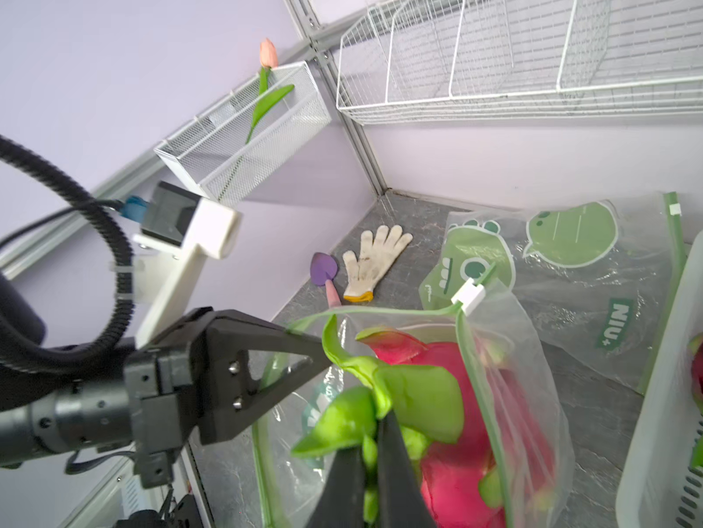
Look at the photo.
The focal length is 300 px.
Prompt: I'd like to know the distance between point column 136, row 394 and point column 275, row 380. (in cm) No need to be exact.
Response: Close to 7 centimeters.

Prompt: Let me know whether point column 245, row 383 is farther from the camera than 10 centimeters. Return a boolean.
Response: True

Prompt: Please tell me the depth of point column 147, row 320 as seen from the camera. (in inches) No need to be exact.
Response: Point column 147, row 320 sits about 7 inches away.

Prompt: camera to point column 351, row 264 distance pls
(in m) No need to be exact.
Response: Depth: 0.70 meters.

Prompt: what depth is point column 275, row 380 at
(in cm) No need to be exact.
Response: Close to 19 centimeters.

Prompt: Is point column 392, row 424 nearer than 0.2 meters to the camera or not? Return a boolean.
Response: True

